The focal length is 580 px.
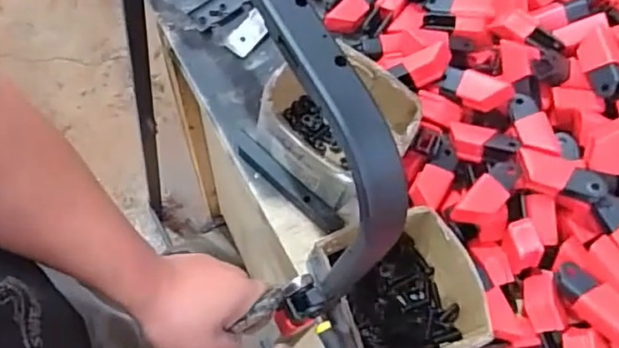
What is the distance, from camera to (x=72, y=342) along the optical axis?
1.422 ft

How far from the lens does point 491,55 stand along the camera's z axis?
73.3 cm

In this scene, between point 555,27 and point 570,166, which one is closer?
point 570,166

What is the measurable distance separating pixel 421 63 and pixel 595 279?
11.51 inches

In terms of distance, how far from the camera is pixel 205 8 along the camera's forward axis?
2.481 feet

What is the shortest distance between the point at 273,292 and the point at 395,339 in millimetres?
182

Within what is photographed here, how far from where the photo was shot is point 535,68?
2.213 ft

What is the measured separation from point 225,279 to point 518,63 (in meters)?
0.424

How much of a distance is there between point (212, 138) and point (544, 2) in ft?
1.753

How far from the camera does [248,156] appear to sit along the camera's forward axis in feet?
2.235

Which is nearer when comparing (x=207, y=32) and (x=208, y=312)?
(x=208, y=312)

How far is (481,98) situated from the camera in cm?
66.2

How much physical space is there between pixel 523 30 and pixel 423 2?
0.127 meters

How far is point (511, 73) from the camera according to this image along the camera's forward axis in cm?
68.3

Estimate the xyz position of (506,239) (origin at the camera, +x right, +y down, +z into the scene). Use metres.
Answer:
(0.210, 0.071, 0.635)

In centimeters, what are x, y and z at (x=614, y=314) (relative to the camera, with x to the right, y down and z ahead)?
(29.3, 13.6, 58.1)

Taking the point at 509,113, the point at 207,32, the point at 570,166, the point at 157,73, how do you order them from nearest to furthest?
the point at 570,166 → the point at 509,113 → the point at 207,32 → the point at 157,73

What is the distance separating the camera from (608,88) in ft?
2.135

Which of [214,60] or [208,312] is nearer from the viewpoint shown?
[208,312]

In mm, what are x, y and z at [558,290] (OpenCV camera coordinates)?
(261, 124, 629)

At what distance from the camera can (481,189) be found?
606 mm

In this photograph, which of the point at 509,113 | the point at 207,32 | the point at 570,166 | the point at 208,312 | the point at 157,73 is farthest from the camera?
the point at 157,73
